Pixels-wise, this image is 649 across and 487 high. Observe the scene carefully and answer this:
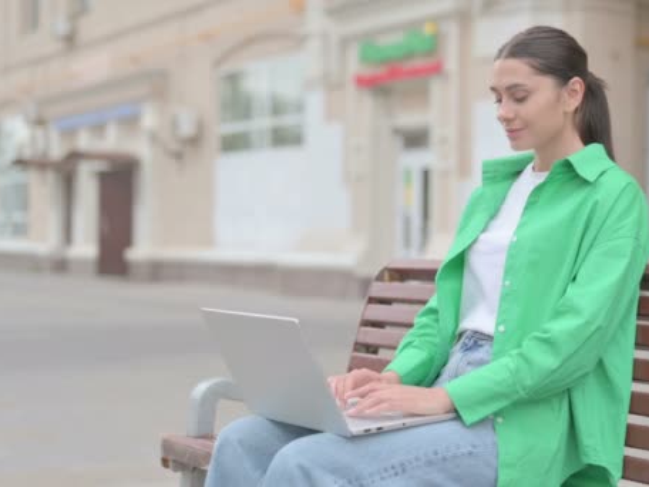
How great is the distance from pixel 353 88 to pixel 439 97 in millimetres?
2036

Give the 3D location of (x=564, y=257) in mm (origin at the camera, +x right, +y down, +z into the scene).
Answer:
(549, 31, 2893)

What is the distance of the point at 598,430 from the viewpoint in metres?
2.83

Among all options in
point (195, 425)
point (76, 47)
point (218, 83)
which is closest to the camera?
point (195, 425)

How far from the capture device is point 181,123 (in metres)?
23.2

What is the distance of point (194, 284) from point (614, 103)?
9.69 meters

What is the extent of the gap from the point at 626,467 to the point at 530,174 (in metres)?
0.76

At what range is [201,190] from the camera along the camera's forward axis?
76.7ft

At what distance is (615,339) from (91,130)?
86.4 feet

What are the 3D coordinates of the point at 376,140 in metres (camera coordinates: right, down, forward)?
(0.75, -1.49, 18.30)

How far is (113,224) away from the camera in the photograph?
26.6m

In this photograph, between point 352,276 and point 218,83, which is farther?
point 218,83

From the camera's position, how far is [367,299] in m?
3.98

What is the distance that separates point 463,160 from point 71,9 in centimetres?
1527

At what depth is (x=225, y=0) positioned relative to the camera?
22.6 m

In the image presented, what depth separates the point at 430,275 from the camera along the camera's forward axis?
390 cm

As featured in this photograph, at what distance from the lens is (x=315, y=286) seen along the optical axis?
748 inches

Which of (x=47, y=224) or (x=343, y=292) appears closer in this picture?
(x=343, y=292)

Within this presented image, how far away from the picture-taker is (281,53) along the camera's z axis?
20.9 metres

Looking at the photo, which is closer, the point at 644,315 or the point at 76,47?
the point at 644,315

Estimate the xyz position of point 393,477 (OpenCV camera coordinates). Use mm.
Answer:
(147, 500, 2708)

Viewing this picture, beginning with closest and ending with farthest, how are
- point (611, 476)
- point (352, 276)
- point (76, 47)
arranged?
point (611, 476)
point (352, 276)
point (76, 47)

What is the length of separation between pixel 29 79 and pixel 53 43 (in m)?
1.98
